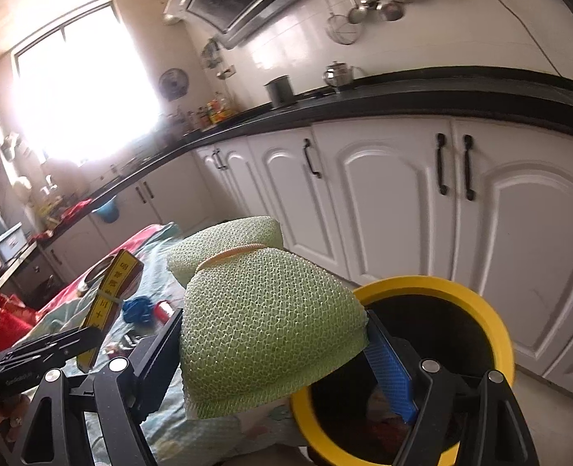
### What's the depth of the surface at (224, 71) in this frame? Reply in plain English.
The distance from the camera to the surface at (224, 71) is 1.7 metres.

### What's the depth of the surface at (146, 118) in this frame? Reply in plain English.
The distance from the camera to the surface at (146, 118) is 1.8 metres.

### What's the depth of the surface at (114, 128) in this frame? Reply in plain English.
The distance from the camera to the surface at (114, 128) is 1.7 metres.

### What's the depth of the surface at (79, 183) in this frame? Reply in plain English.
The distance from the camera to the surface at (79, 183) is 1.6 metres.

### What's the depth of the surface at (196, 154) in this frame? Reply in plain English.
The distance from the camera to the surface at (196, 154) is 1.6 metres.

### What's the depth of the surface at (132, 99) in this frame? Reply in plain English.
The distance from the camera to the surface at (132, 99) is 1.7 metres.

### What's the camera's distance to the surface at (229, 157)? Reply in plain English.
The surface at (229, 157) is at a depth of 1.2 metres.

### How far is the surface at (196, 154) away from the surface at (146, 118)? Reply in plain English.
A straight line from the surface at (196, 154) to the surface at (146, 118) would be 0.8 metres long.

